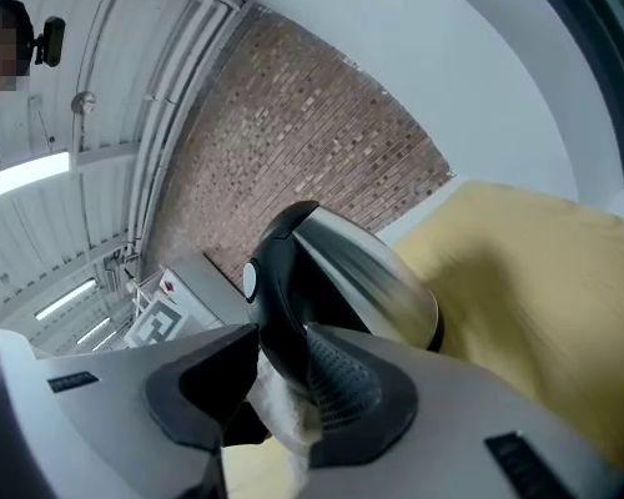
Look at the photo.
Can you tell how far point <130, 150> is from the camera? 1.39 meters
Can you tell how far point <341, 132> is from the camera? 1.31 meters
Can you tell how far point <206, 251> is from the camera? 2.40 meters
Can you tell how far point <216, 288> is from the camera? 2.27 meters
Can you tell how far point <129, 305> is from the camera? 4.35 meters
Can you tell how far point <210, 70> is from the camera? 1.20 meters
